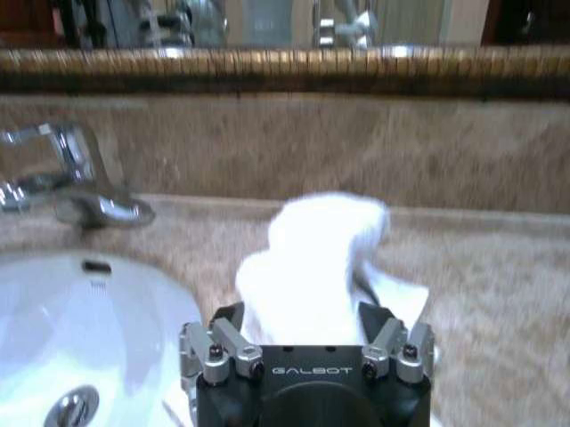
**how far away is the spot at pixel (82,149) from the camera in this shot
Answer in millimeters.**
378 mm.

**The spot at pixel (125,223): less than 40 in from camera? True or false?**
True.

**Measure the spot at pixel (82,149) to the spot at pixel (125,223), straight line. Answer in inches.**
3.6 in.

